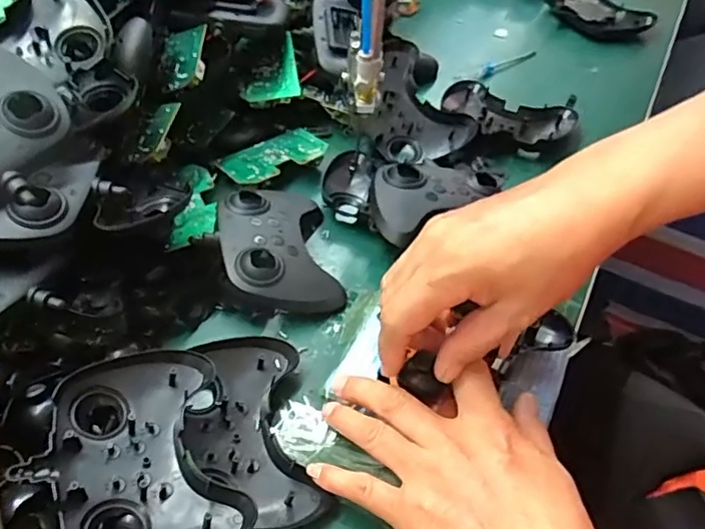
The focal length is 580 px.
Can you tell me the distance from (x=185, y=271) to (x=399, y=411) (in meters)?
0.196

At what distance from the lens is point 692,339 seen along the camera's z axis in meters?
1.330

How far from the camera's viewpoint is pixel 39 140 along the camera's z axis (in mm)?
344

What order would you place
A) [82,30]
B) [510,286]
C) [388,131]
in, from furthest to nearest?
[388,131], [82,30], [510,286]

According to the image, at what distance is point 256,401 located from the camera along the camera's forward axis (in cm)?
35.8

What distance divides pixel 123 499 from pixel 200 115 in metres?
0.350

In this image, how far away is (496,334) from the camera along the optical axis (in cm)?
29.4

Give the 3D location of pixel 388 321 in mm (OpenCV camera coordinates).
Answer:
(17, 29, 292)

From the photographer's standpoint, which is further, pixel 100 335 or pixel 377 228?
pixel 377 228

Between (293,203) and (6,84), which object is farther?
(293,203)

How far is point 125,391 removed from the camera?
320 millimetres

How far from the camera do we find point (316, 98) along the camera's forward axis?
56.8cm

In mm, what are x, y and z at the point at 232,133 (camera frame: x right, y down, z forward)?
(-111, -119, 538)

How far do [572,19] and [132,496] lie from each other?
70.3 centimetres

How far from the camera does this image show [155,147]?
436 millimetres

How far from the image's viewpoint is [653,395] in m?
0.499

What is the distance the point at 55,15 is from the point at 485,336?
0.371 meters

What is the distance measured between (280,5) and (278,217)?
0.750ft

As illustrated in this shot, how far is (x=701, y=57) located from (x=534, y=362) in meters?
1.017

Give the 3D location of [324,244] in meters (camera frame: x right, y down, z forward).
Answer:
(-0.023, -0.015, 0.466)

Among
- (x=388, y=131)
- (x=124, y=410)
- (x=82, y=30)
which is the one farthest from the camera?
(x=388, y=131)

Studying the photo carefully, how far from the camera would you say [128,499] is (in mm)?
278
